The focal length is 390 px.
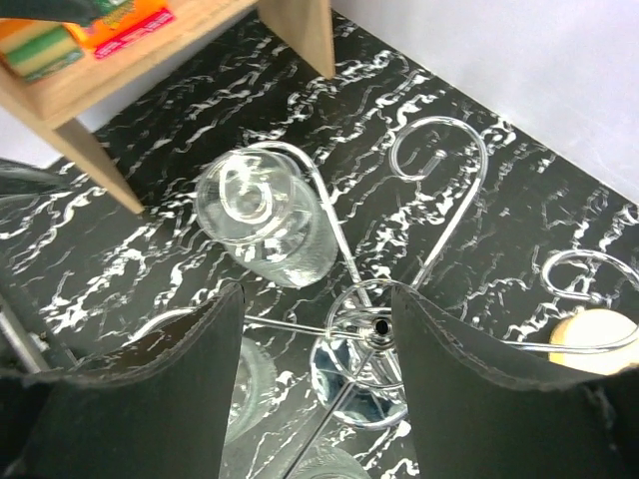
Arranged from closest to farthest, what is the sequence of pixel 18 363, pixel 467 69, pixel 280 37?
pixel 18 363 < pixel 467 69 < pixel 280 37

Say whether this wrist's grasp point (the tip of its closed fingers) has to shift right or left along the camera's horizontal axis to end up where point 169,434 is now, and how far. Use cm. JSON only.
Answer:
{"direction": "left", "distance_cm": 2.8}

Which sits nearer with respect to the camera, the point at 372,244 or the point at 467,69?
the point at 372,244

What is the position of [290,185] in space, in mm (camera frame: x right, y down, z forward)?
(-18, -32, 213)

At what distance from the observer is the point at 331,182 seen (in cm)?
60.0

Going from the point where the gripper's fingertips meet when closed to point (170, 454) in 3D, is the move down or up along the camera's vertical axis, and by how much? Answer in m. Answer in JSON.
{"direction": "down", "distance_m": 0.022}

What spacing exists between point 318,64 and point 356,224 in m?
0.299

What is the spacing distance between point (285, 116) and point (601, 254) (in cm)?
51.0

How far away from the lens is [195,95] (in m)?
0.684

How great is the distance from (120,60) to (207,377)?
45.5 cm

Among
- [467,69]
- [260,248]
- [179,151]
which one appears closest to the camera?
[260,248]

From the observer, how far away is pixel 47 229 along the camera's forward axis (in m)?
0.613

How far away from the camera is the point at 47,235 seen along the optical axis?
60.9 cm

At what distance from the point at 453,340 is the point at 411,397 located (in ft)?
0.122

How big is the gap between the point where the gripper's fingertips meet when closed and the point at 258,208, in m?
0.085

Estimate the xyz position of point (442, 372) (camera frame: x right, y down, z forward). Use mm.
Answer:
(27, 29, 87)

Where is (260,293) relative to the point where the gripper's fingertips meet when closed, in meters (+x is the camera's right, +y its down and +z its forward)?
(-0.087, 0.051, 0.398)

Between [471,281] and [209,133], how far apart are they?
0.474m

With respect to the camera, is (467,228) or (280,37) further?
(280,37)

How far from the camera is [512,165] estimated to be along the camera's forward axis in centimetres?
58.5

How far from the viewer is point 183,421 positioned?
0.081 m

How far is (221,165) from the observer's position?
8.70 inches

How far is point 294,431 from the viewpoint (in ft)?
1.580

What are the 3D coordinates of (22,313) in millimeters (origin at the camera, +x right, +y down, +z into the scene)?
(-444, 103, 570)

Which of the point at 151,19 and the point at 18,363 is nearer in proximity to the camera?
the point at 151,19

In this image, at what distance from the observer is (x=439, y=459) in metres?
0.090

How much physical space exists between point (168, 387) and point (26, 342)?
0.624 m
